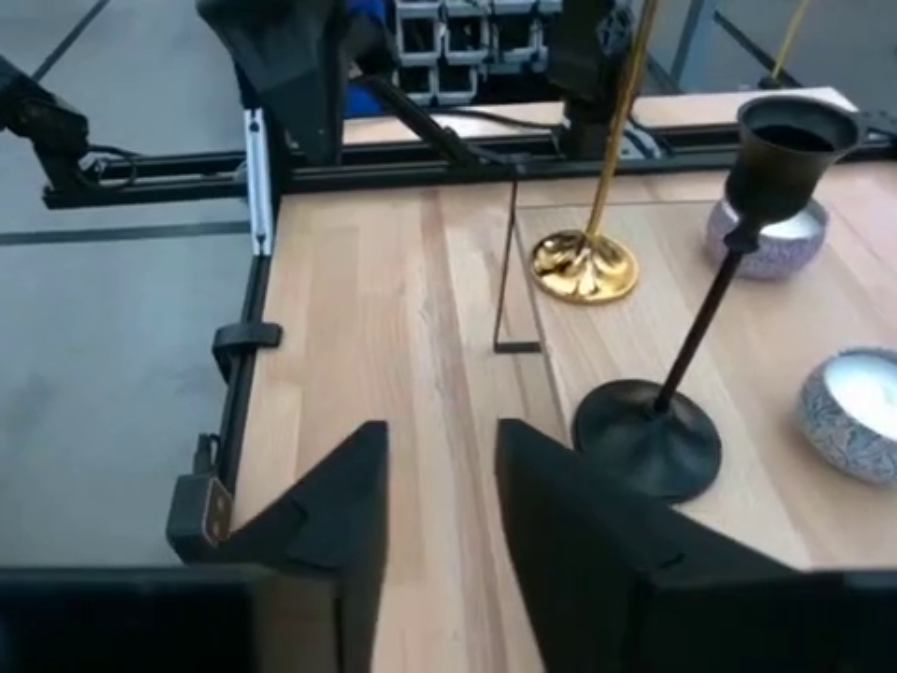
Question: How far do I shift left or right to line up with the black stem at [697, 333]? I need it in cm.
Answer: Estimate: 11.3 centimeters right.

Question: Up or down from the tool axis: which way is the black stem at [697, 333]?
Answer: Move the gripper down.

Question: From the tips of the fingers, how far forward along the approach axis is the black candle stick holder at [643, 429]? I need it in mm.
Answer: 149 millimeters along the approach axis.

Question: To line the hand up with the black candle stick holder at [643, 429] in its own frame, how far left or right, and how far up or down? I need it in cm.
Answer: Go 11.0 centimeters right and 8.0 centimeters down.

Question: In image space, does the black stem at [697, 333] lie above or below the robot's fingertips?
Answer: In the image, the black stem at [697, 333] is above the robot's fingertips.

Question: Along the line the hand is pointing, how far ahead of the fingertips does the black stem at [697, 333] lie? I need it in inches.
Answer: 4.9 inches forward.

